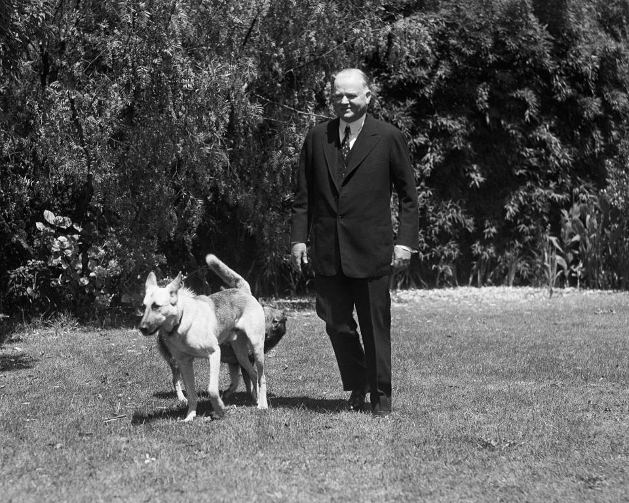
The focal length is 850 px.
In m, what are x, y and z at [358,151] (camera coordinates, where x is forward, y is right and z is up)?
(5.71, 0.29, 0.67)

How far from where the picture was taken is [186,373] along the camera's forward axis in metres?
5.81

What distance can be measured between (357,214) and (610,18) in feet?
39.0

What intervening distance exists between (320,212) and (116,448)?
205cm

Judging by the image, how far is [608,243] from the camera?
14.1 meters

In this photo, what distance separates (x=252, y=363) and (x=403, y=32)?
646cm

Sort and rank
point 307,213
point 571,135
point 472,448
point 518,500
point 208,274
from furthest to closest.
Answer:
1. point 571,135
2. point 208,274
3. point 307,213
4. point 472,448
5. point 518,500

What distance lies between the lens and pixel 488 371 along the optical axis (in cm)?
768

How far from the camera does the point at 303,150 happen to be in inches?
235

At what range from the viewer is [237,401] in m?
6.66

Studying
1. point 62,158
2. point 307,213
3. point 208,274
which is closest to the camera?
point 307,213

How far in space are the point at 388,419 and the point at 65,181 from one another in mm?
5714

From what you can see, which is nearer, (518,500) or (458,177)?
(518,500)

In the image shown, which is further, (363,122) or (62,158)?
(62,158)

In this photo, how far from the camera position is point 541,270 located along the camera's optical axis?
14656 millimetres

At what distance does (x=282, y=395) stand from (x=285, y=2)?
579 centimetres

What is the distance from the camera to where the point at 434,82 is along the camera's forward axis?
1389cm

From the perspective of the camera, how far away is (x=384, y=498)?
421 centimetres

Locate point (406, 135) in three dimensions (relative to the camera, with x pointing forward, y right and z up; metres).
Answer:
(13.70, 1.49, 1.88)

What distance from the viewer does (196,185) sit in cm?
1048

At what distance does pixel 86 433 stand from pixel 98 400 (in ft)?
3.47

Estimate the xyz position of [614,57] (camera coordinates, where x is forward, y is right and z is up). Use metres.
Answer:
(14.84, 5.25, 3.38)

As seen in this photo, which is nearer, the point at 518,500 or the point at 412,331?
the point at 518,500
